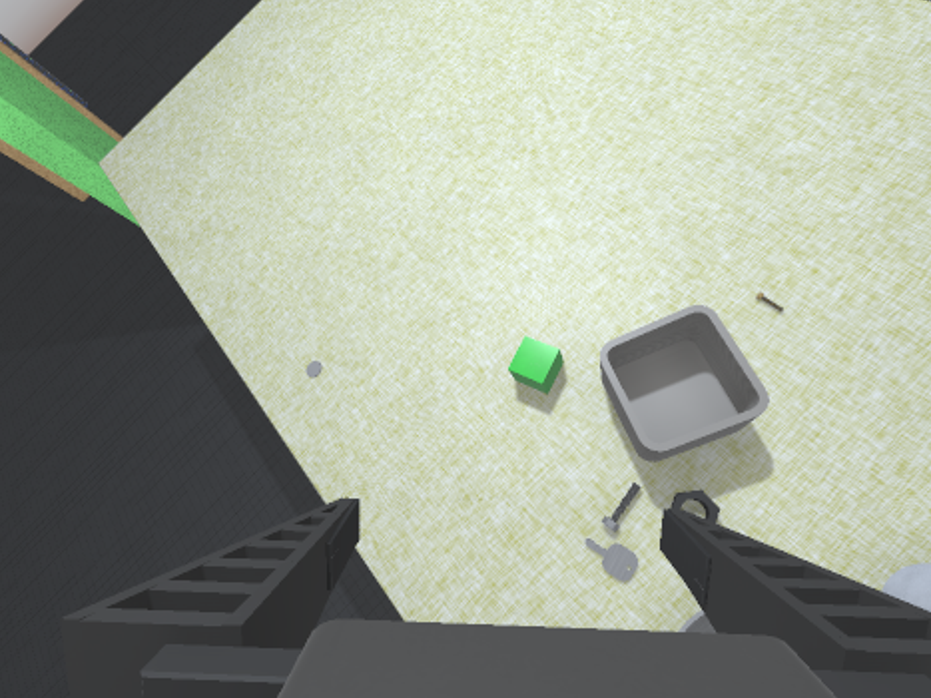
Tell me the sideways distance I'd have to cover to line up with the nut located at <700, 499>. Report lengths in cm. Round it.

17 centimetres right.

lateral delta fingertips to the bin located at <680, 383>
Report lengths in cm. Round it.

17 centimetres right.

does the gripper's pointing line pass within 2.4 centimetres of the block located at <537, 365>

No.

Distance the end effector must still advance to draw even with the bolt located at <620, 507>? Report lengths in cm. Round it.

24 centimetres.

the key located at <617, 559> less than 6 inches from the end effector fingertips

No.

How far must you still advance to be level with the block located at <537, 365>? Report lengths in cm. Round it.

29 centimetres.

